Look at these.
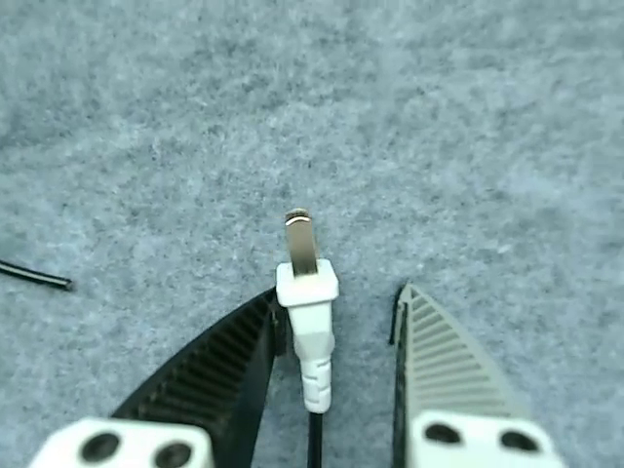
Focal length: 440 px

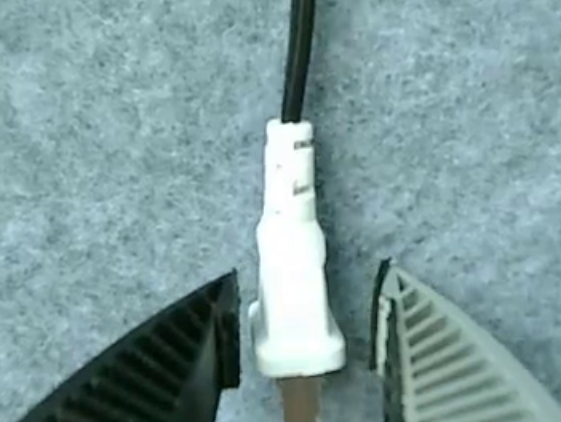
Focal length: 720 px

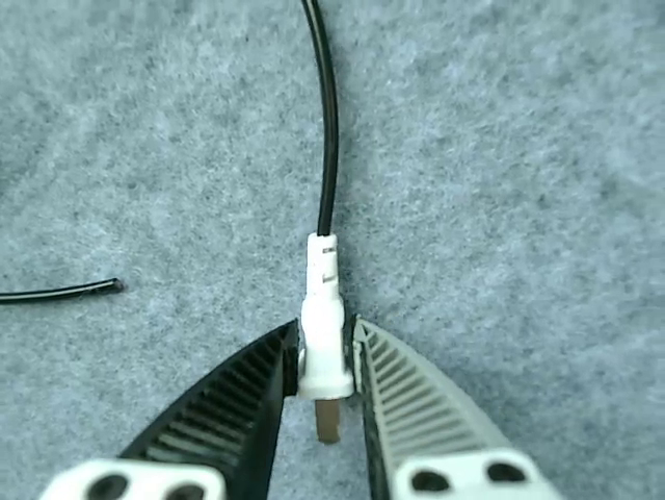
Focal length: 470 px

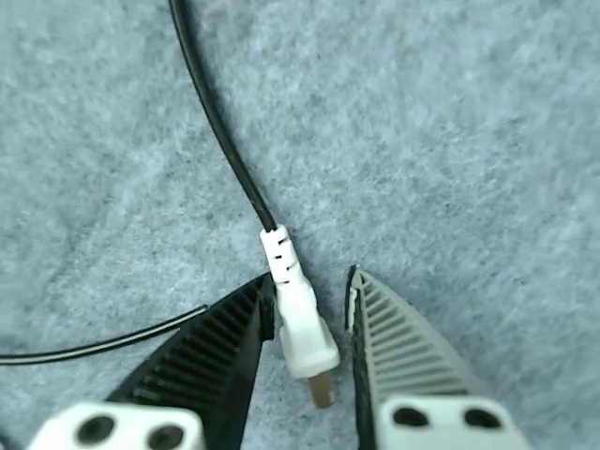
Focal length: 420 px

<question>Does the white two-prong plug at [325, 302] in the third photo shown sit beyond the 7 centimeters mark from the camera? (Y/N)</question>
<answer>Y</answer>
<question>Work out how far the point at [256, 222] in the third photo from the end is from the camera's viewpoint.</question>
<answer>13.0 centimeters</answer>
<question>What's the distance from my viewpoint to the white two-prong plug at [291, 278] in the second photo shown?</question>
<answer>11.9 centimeters</answer>
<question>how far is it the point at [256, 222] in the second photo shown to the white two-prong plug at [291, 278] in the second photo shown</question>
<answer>1.6 centimeters</answer>
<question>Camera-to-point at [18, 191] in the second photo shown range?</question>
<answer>13.5 centimeters</answer>
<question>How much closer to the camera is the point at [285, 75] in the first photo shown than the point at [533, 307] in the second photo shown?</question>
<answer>2.7 centimeters</answer>
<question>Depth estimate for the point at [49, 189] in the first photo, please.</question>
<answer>11.4 centimeters</answer>
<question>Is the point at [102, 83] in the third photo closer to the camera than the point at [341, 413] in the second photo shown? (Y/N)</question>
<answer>Y</answer>
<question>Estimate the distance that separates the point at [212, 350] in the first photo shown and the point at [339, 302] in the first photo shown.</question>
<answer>3.5 centimeters</answer>
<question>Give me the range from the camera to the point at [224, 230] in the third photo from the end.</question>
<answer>13.2 centimeters</answer>
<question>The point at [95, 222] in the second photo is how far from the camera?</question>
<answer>13.5 centimeters</answer>
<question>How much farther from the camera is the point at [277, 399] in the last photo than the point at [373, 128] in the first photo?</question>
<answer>4.2 centimeters</answer>
